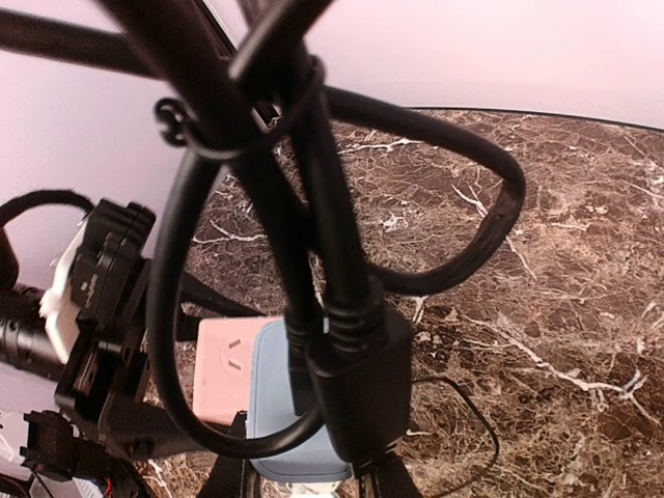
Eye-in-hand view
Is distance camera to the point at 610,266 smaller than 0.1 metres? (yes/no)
No
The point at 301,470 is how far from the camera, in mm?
Approximately 88 millimetres
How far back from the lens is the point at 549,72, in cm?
Approximately 39.8 centimetres
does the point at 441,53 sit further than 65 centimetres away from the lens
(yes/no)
No
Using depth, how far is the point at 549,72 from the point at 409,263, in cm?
Approximately 35.5 centimetres
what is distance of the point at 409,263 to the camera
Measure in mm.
Approximately 401 millimetres
